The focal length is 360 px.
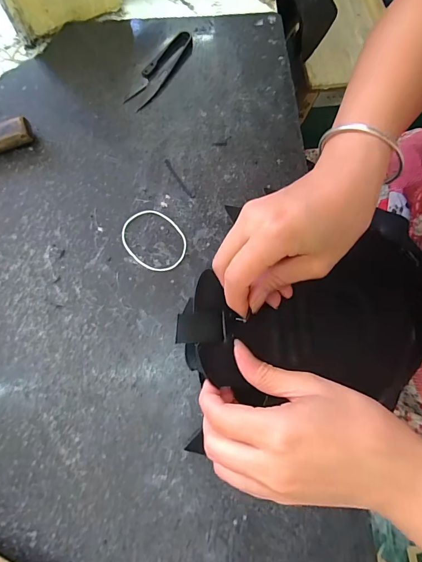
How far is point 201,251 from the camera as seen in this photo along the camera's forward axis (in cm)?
32.5

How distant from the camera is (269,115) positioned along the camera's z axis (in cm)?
34.9

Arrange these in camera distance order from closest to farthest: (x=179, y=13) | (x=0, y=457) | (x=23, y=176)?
(x=0, y=457) → (x=23, y=176) → (x=179, y=13)

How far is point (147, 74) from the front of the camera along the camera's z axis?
0.34 m

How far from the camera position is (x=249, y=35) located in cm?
36.0

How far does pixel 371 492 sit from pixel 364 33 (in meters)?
0.87

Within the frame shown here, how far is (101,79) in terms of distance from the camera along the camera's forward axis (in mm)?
339

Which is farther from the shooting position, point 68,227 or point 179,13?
point 179,13

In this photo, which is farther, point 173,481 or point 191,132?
point 191,132

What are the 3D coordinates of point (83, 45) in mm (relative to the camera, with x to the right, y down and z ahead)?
(-132, -246, 345)

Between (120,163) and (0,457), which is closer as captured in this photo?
(0,457)

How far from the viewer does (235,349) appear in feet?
0.82

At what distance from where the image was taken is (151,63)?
34.6 centimetres

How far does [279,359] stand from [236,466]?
86 millimetres

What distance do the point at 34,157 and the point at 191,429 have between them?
281 mm

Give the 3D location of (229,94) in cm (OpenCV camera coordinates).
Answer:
(1.9, -19.4, 34.9)

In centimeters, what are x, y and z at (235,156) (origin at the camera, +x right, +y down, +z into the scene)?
(2.4, -12.4, 33.8)

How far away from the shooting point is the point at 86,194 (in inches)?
12.95

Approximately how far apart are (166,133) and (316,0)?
0.33 metres

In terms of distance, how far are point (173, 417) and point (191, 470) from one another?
1.60 inches

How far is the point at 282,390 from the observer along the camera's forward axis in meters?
0.24

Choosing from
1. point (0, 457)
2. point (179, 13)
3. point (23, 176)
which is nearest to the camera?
point (0, 457)

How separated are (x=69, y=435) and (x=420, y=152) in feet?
1.34
